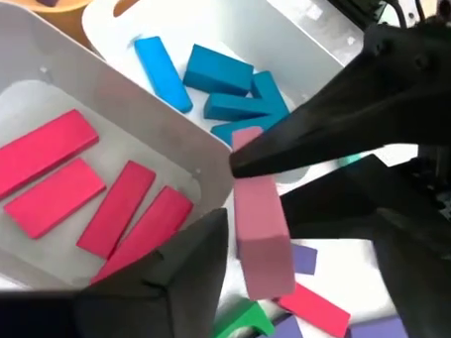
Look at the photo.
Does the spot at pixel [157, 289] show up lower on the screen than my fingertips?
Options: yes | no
yes
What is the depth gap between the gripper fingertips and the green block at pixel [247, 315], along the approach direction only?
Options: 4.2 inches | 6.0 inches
4.2 inches
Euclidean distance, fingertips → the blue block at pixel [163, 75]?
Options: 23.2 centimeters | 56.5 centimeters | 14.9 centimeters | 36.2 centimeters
23.2 centimeters
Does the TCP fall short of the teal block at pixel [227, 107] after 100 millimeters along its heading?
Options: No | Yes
Yes
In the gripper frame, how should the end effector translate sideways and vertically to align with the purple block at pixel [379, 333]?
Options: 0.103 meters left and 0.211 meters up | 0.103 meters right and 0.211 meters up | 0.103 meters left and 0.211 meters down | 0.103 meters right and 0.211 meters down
0.103 meters right and 0.211 meters down
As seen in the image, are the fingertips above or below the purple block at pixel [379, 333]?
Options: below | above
above
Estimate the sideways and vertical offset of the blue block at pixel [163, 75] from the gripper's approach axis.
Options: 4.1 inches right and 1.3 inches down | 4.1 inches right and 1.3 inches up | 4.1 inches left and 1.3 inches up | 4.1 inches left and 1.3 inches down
4.1 inches left and 1.3 inches up
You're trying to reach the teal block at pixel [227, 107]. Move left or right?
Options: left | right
left
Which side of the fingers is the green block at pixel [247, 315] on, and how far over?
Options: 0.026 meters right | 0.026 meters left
0.026 meters left
